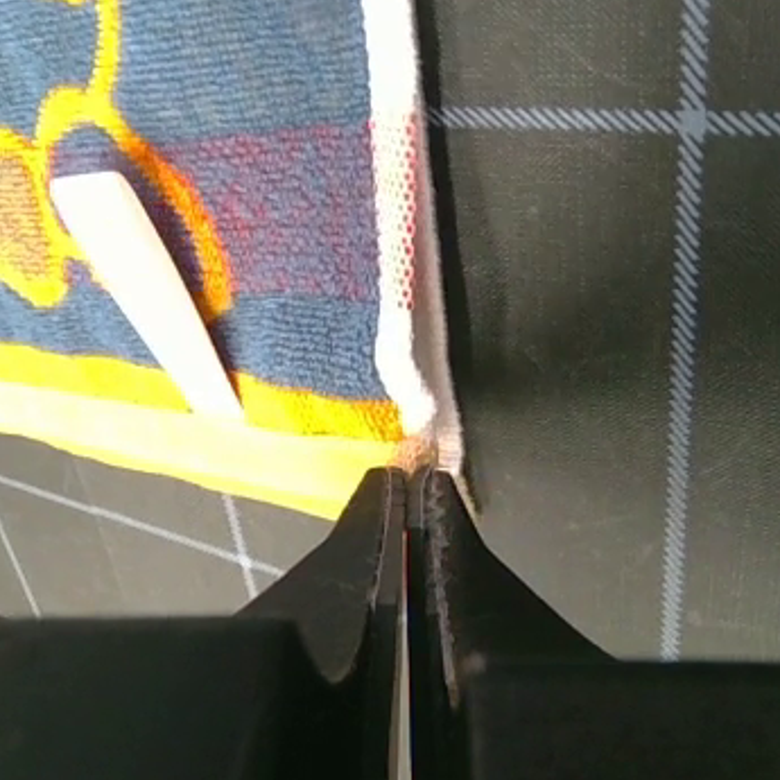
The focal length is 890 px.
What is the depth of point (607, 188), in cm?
12.4
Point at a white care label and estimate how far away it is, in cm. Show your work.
Position in the image: (100, 211)
Opposite edges: (79, 175), (229, 417)
Apparent size = sqrt((229 - 79)^2 + (417 - 175)^2) = 285 px
Physical size ≈ 5.4 cm
Depth = focal length * physical size / apparent size = 890 * 5.4 / 285 = 16.9 cm
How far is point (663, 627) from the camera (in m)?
0.158
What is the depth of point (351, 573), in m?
0.095
